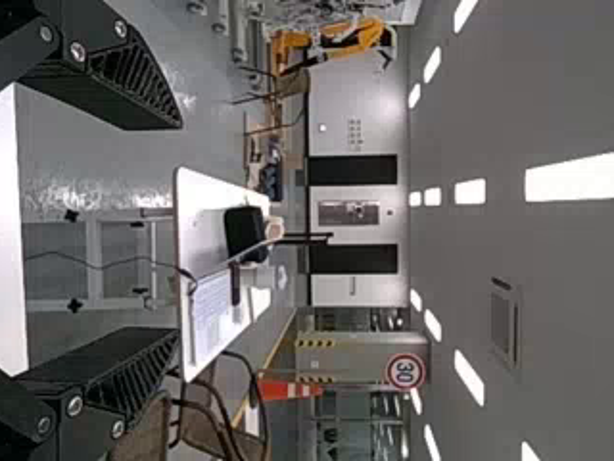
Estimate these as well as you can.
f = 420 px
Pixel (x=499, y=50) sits 4.10 m from the camera.
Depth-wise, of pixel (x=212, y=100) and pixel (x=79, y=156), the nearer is pixel (x=79, y=156).
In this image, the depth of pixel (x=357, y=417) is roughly 9.62 m.
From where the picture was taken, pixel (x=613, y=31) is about 2.30 m away.
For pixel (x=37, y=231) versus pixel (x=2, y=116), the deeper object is pixel (x=37, y=231).
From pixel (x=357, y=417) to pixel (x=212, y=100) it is 8.43 m.
